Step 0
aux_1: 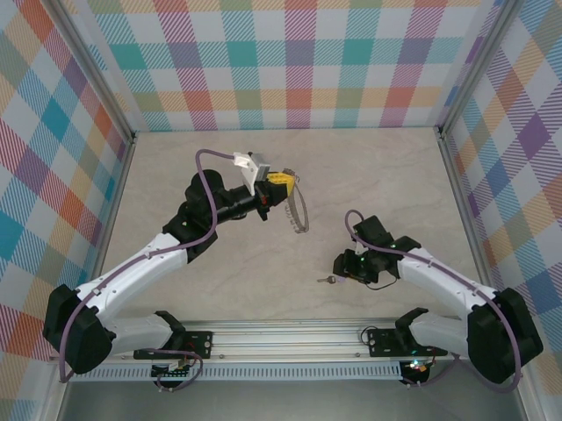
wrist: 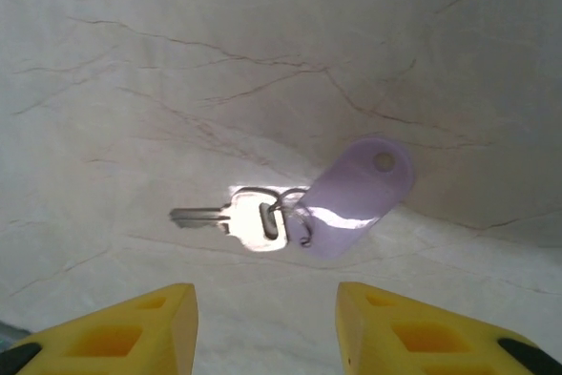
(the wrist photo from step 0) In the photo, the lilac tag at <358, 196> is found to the right of the gripper.
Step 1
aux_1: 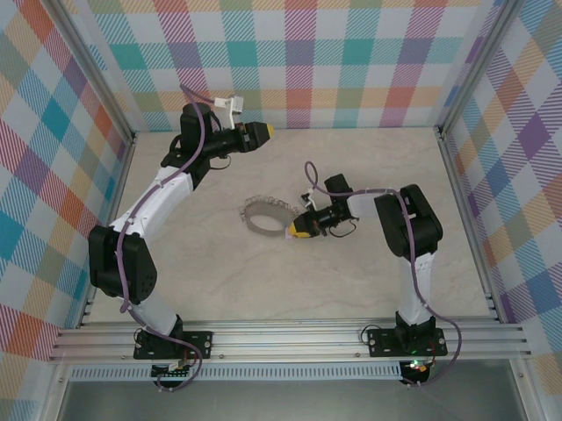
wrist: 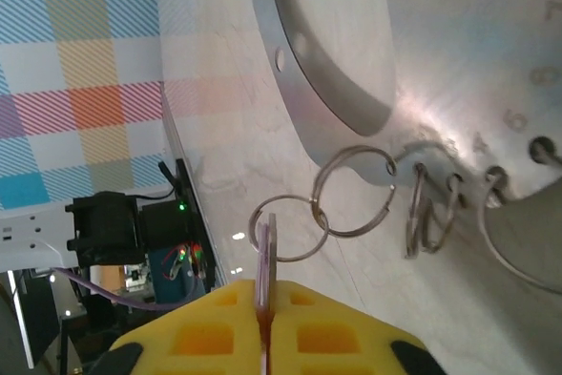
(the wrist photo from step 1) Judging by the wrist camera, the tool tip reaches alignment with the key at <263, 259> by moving up.
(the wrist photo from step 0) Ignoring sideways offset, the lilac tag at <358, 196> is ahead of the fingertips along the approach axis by 3 centimeters.
